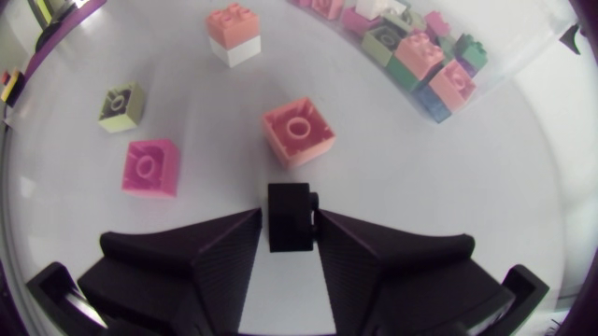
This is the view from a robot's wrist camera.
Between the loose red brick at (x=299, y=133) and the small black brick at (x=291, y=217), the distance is 5 cm.
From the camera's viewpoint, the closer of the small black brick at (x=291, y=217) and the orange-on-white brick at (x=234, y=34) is the small black brick.
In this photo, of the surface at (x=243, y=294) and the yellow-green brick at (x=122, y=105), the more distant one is the yellow-green brick at (x=122, y=105).
